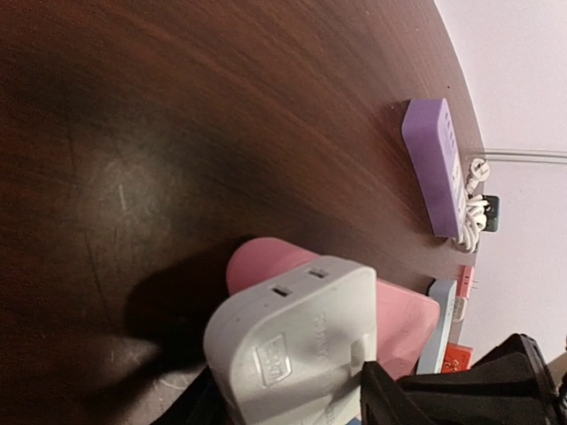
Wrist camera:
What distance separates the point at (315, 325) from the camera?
7.4 cm.
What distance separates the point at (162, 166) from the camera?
8.6 cm.
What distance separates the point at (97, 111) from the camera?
6.8 cm.
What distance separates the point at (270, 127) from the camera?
11.8 cm.
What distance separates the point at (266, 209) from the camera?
12.1 cm.
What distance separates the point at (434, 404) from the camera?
10.1 cm.
